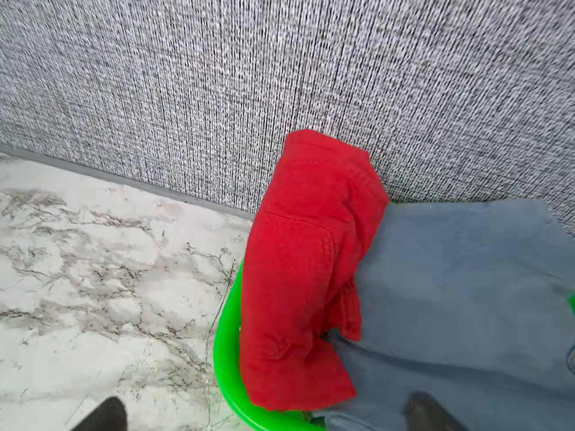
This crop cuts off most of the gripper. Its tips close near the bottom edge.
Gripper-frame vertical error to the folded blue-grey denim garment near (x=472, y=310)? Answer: Down by 10.4 cm.
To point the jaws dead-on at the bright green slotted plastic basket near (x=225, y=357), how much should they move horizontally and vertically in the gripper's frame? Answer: Left by 3.5 cm and down by 10.2 cm.
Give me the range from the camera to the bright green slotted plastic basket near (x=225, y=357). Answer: Approx. 25.2 cm.
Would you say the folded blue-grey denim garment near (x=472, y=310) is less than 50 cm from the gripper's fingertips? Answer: Yes.
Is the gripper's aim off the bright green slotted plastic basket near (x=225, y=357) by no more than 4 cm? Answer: No.
